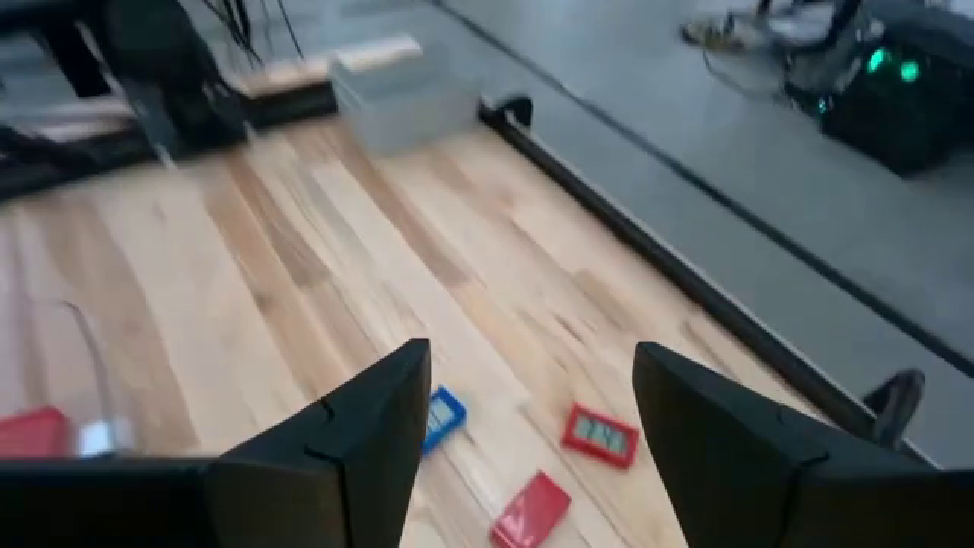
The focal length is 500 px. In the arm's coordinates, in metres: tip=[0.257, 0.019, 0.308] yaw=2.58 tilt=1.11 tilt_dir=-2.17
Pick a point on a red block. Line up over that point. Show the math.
Red block: pixel (533, 510)
Spot straight below the gripper: below the image
Offset right in the image ~ 0.046 m
Offset up in the image ~ 0.066 m
Image right, in the arm's axes = (cos(yaw), sin(yaw)) = (cos(2.58), sin(2.58)) = (-0.846, 0.533)
Image up, in the arm's axes = (-sin(yaw), cos(yaw)) = (-0.533, -0.846)
Move = offset right * image right + offset up * image up = 0.046 * (-0.846, 0.533) + 0.066 * (-0.533, -0.846) = (-0.074, -0.031) m
New position = tip + move = (0.257, 0.019) + (-0.074, -0.031) = (0.183, -0.012) m
Length of the move = sqrt((-0.074)**2 + (-0.031)**2) = 0.080 m
Lined up already (within 0.02 m)? 0.080 >= 0.02, so no
